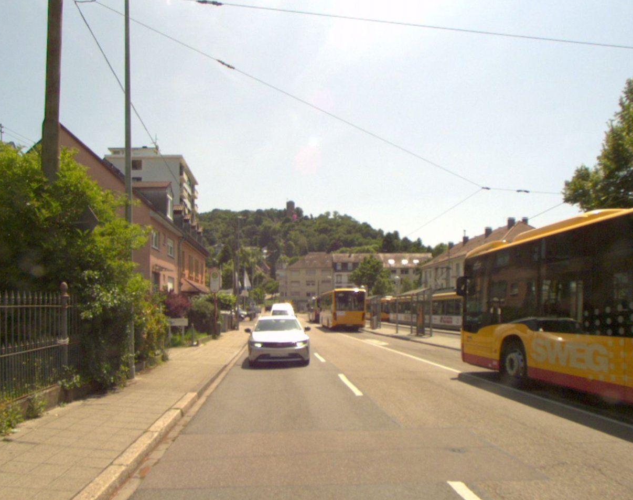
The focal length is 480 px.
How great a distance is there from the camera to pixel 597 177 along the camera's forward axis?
1011 inches

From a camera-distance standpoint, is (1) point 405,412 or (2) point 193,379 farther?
(2) point 193,379

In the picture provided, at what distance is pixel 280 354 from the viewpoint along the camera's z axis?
13487 mm

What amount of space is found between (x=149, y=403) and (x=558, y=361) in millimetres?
6786

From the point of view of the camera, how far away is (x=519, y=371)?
29.9ft

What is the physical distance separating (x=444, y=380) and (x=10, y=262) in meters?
9.44

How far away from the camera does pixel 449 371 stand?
1313 cm

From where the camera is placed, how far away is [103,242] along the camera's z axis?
852 cm

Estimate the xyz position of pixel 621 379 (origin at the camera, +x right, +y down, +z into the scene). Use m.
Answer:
(3.93, 1.71, 6.48)

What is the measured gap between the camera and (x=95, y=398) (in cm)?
766

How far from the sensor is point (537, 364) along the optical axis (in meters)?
8.43

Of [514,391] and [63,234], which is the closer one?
[63,234]

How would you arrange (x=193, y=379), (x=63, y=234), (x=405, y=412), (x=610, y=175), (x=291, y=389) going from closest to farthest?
1. (x=405, y=412)
2. (x=63, y=234)
3. (x=291, y=389)
4. (x=193, y=379)
5. (x=610, y=175)

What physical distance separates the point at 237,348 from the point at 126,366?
11726 millimetres

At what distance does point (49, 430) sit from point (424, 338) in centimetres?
2346

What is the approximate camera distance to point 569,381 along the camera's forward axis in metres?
7.54

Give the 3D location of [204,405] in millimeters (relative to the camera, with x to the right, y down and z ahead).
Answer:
(-2105, 2857, 8313)

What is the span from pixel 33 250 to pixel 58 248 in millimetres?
378

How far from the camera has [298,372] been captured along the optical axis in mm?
12917

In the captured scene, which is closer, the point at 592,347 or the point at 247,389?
the point at 592,347

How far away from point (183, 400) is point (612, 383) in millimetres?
6649

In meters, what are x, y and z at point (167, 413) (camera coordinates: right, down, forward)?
(-2.39, 2.57, 7.06)

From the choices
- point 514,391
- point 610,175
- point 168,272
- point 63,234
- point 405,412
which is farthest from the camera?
point 168,272
